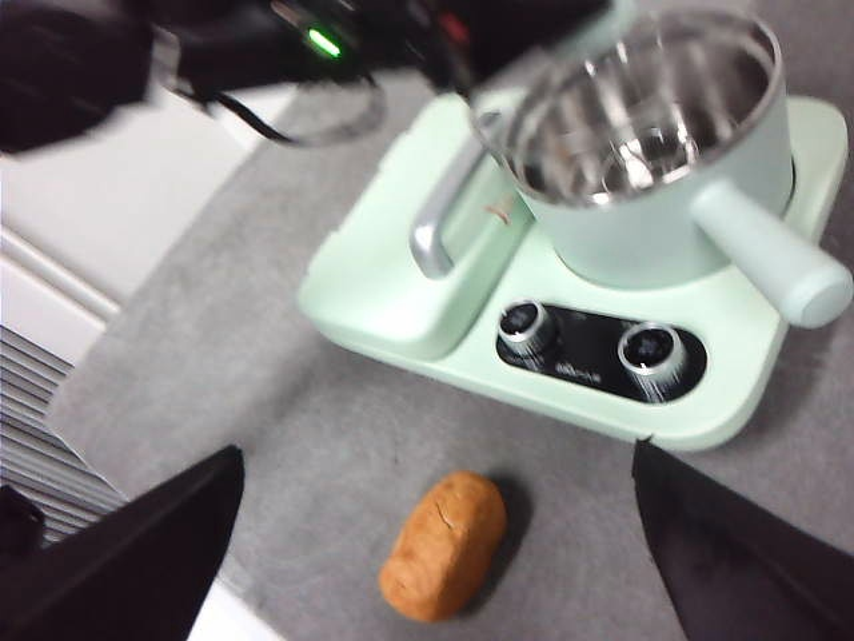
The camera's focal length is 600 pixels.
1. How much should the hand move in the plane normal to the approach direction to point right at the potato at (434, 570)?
0.3 centimetres left; 19.2 centimetres down
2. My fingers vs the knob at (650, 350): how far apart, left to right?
11.5 centimetres right
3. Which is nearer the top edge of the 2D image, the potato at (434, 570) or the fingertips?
the fingertips
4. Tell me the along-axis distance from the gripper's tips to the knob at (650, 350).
roughly 19.4 centimetres
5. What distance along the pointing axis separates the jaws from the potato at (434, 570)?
roughly 17.0 centimetres
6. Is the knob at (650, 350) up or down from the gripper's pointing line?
down
